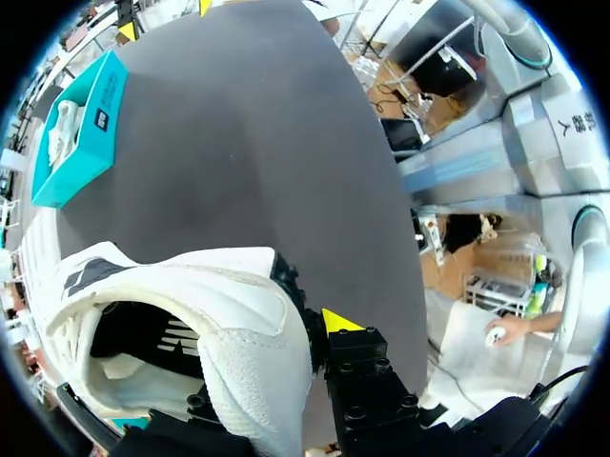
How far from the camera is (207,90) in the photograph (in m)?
0.339

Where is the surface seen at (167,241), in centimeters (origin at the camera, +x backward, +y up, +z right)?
(-32.8, -1.6, -26.4)

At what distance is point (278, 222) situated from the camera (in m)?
0.369

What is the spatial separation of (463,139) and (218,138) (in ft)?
2.297

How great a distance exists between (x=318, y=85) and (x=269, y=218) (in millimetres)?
343

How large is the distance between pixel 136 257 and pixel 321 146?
1.488 feet

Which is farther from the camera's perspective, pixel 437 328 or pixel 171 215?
pixel 437 328

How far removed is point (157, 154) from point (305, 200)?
0.334 meters

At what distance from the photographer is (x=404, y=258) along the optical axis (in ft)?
1.382

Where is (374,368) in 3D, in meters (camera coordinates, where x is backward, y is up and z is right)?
(-0.063, -0.054, 0.028)

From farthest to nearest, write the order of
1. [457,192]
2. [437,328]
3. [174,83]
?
[437,328] > [457,192] > [174,83]

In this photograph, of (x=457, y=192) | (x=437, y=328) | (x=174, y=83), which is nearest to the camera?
(x=174, y=83)

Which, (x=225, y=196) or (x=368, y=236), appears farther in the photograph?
(x=368, y=236)

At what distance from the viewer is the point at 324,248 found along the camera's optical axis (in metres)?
0.385

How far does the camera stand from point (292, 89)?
0.375 m

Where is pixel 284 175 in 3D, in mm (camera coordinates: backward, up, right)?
(-371, 109, -36)

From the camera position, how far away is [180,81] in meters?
0.324

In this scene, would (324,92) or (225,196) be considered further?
(324,92)

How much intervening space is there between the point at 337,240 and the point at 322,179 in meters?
0.123

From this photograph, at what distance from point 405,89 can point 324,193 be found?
1790 millimetres

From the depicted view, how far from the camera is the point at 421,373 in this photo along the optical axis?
447mm

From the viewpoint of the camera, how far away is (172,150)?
32.8 cm

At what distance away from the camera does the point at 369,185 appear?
405 mm
